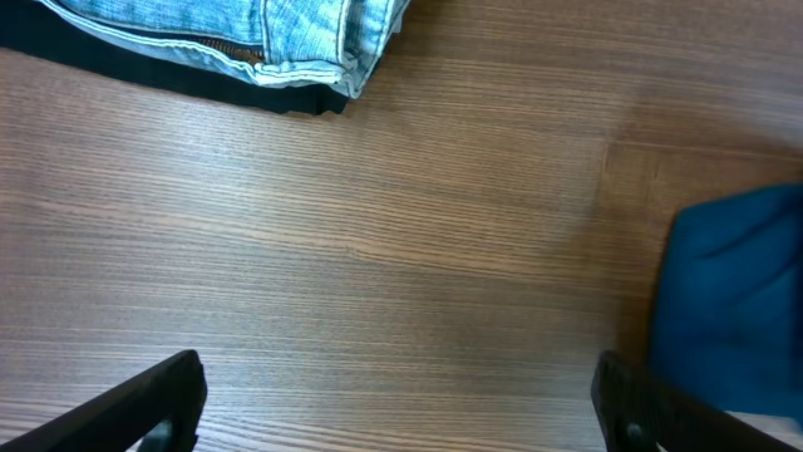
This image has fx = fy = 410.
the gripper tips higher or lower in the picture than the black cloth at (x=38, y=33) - Lower.
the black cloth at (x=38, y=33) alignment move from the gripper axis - Left 20.8 cm, up 7.0 cm.
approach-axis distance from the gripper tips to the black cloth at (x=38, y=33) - 18.6 cm.
